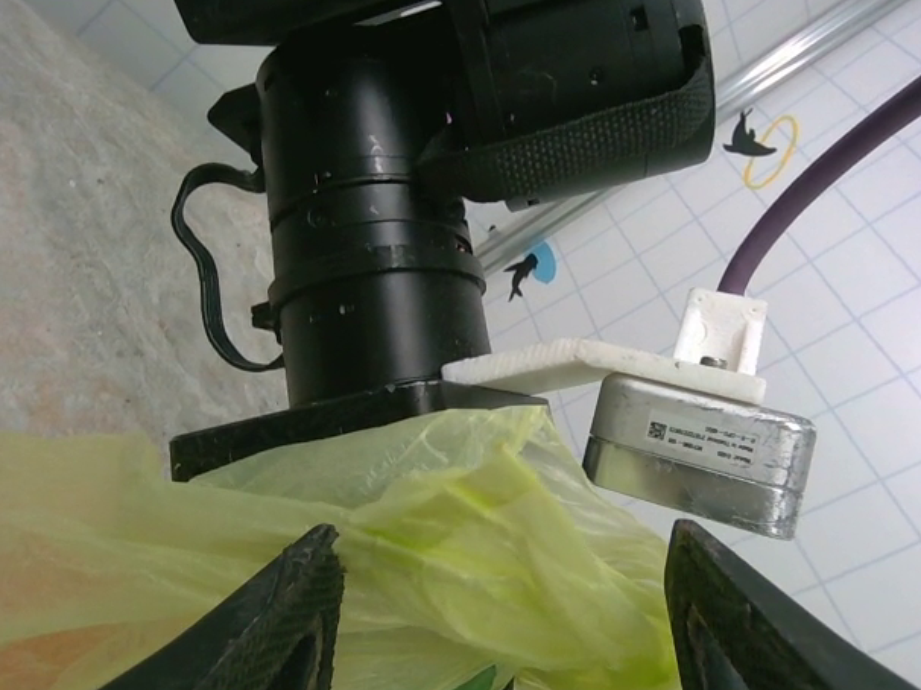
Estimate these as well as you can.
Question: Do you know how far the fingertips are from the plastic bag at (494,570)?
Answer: 11 mm

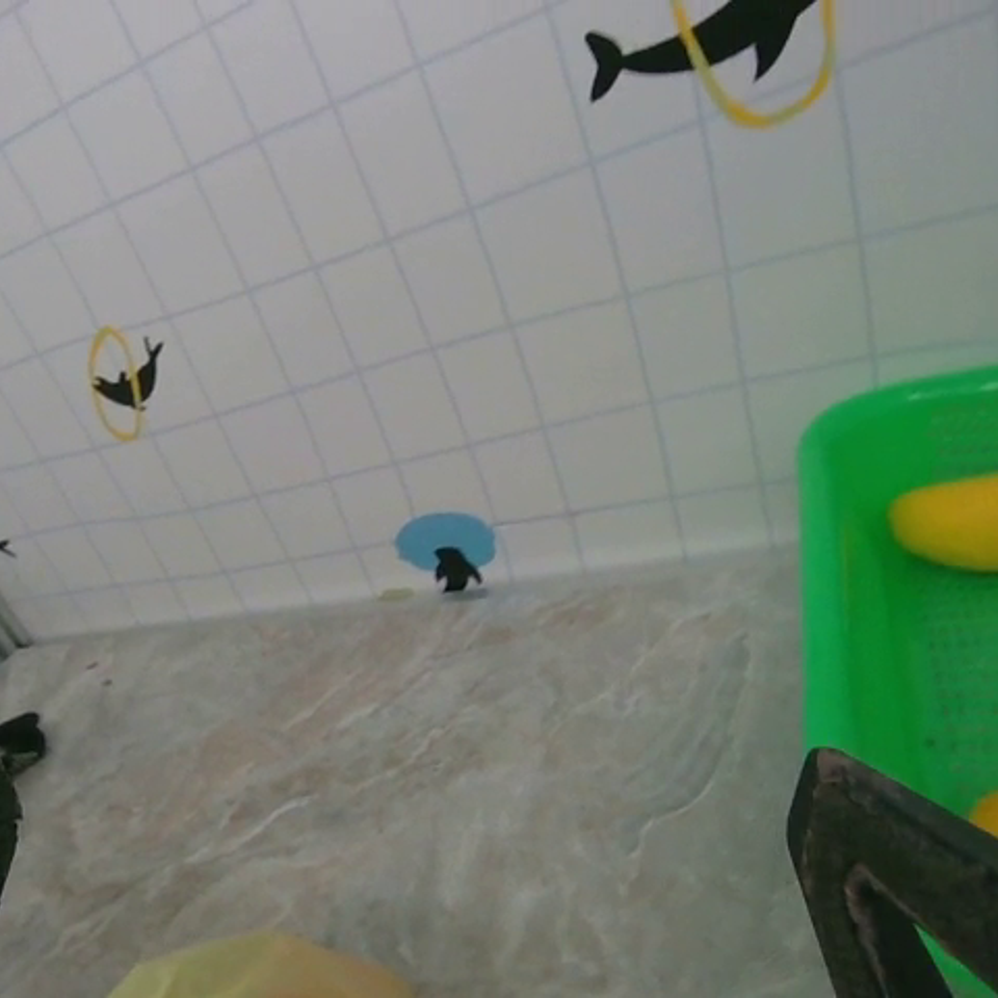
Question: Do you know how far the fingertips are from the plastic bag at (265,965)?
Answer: 222 mm

